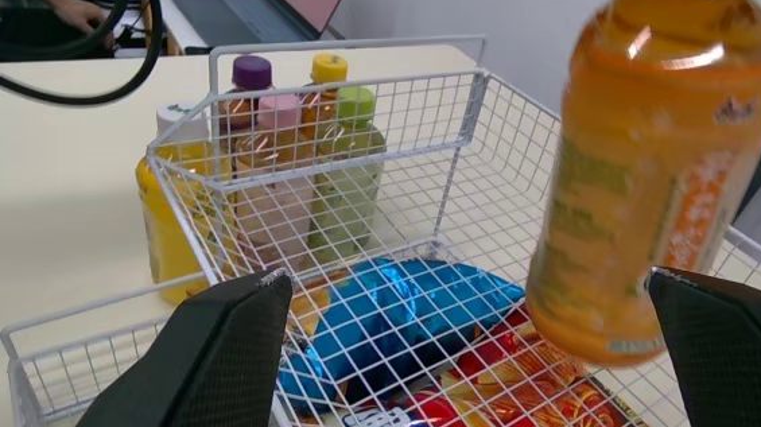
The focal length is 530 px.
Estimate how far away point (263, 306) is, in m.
0.086
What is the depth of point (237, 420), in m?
0.074
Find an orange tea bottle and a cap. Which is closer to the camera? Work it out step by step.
Orange tea bottle: pixel (666, 112), depth ≈ 14.1 cm
Cap: pixel (252, 70), depth ≈ 40.7 cm
Depths: 14.1 < 40.7
Answer: orange tea bottle
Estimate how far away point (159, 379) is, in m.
0.062
